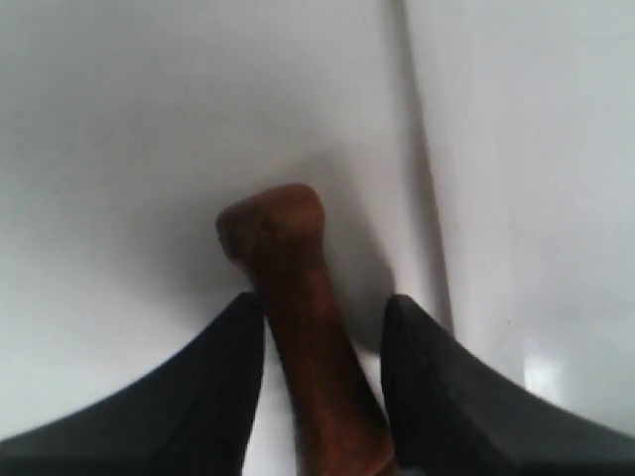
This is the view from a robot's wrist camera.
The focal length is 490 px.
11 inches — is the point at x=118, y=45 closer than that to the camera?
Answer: yep
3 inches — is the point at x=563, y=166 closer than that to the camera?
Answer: nope
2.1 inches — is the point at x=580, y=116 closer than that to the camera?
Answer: nope
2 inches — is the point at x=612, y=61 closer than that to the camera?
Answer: nope
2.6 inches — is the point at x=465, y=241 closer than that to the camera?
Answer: nope
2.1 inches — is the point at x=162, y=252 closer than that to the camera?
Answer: nope
